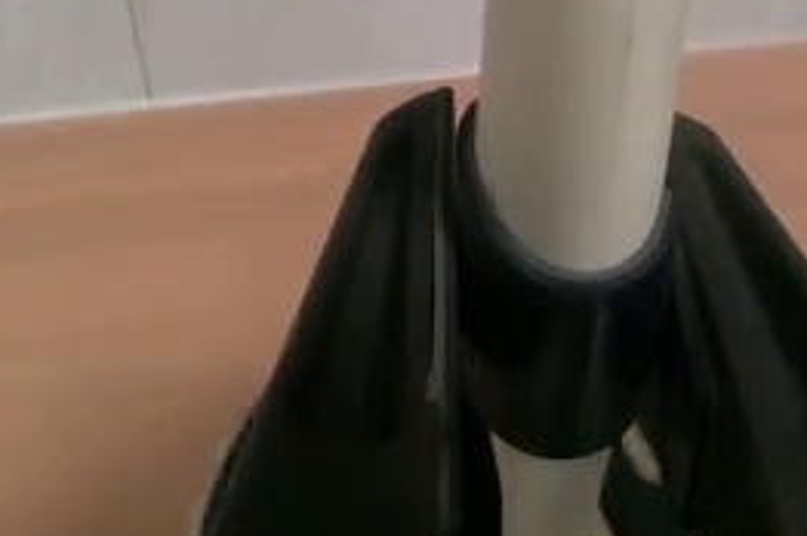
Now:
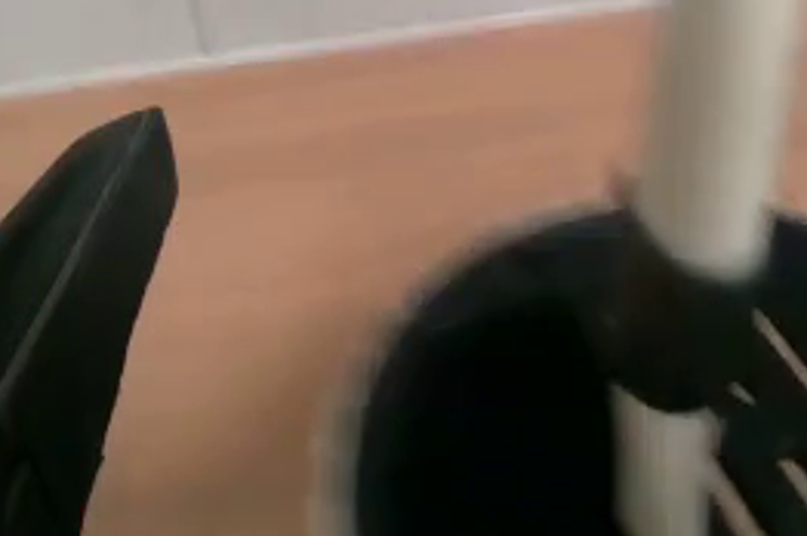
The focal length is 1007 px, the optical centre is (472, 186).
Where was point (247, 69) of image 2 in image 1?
[189, 113]
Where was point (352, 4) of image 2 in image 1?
[301, 51]
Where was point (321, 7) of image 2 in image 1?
[269, 53]
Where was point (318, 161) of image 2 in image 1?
[253, 210]
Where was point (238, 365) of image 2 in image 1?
[150, 421]
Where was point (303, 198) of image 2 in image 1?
[233, 248]
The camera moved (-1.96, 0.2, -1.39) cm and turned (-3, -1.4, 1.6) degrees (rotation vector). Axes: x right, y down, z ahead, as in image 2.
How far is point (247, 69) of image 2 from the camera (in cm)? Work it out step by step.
Match in image 1: (189, 113)
Lens distortion: small
Corrected for the turn = (189, 113) rotated by (3, 1.4, -1.6) degrees = (211, 68)
Shift in x = 211 - 247 = -36 px
Pixels from centre = 211 - 472 = -261 px
Depth = (focal length * move right - pixels from centre * move ahead) / shift = (1007 * (-1.96) - (-261) * (-1.39)) / (-36) = (-1973.72 - 362.79) / (-36) = -2336.51 / (-36) = 64.9 cm
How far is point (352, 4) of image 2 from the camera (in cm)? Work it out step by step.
Match in image 1: (301, 51)
Lens distortion: small
Corrected for the turn = (301, 51) rotated by (3, 1.4, -1.6) degrees = (320, 2)
Shift in x = 320 - 352 = -32 px
Pixels from centre = 320 - 472 = -152 px
Depth = (focal length * move right - pixels from centre * move ahead) / shift = (1007 * (-1.96) - (-152) * (-1.39)) / (-32) = (-1973.72 - 211.28) / (-32) = -2185 / (-32) = 68.3 cm
